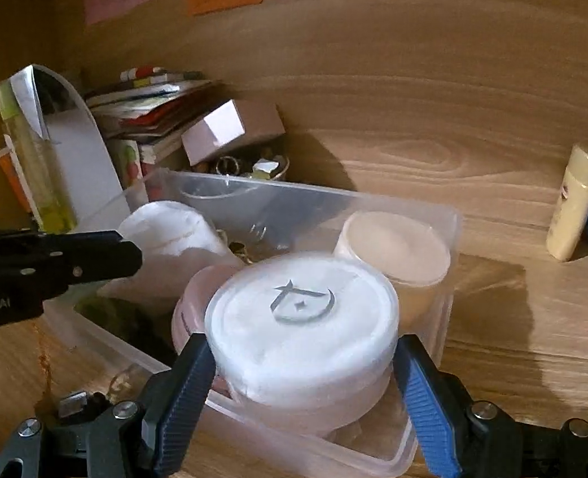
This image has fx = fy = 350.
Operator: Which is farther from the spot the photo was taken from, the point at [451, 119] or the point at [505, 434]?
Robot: point at [451, 119]
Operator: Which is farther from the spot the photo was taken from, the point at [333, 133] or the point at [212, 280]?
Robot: point at [333, 133]
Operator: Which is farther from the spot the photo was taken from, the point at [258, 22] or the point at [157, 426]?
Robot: point at [258, 22]
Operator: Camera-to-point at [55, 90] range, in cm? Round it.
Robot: 24
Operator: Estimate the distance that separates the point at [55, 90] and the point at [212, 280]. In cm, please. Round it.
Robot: 25
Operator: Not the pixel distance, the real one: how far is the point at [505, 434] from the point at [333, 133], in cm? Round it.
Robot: 31
